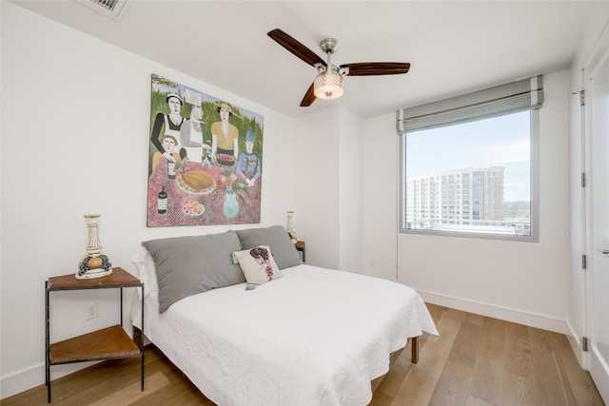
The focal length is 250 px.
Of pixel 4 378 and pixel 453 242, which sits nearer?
pixel 4 378

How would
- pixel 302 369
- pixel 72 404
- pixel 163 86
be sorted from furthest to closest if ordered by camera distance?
pixel 163 86, pixel 72 404, pixel 302 369

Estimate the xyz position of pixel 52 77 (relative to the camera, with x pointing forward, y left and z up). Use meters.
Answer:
(1.79, 1.79, 0.89)

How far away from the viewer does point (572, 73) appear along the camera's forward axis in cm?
229

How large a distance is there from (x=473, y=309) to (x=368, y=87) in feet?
9.26

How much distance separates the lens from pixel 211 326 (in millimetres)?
1439

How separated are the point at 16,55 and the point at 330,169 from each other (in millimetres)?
2870

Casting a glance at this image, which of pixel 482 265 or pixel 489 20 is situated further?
pixel 482 265

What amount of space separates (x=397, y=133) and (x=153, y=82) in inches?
116

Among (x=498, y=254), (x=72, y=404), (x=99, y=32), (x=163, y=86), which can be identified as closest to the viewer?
(x=72, y=404)

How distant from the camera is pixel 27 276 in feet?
5.54

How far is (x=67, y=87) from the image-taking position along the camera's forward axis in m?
1.84

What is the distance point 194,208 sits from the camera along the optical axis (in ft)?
8.39

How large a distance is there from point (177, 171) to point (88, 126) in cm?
72

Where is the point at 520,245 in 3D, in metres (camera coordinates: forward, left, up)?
(2.67, -2.30, -0.46)

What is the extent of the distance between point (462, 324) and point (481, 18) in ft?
9.05

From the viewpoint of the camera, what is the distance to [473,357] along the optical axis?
6.73 ft

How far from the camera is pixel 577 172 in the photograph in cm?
210

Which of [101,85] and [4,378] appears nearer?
[4,378]

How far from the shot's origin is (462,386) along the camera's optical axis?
1.73m

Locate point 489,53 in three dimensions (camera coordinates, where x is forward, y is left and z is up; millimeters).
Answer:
(2186, -1612, 1301)

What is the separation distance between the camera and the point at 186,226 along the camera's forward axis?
8.26 feet

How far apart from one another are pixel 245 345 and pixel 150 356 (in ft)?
4.49
